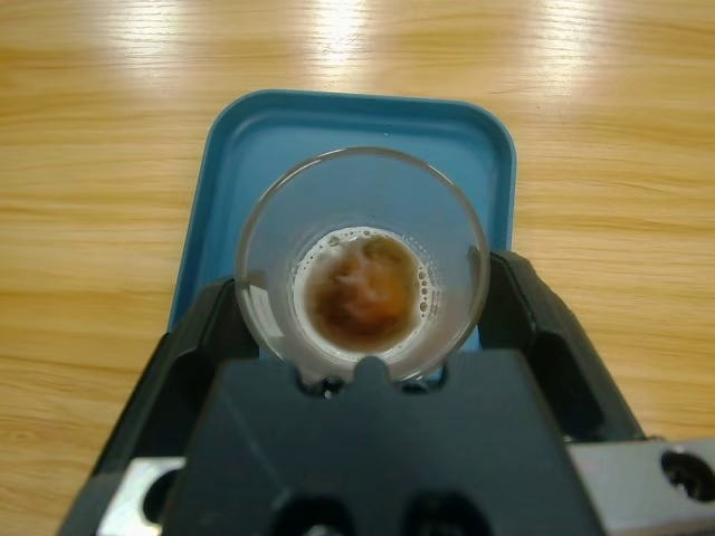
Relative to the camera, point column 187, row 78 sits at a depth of 216 millimetres.
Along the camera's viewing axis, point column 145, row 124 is 214 millimetres out.
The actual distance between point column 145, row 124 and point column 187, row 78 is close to 40 millimetres.
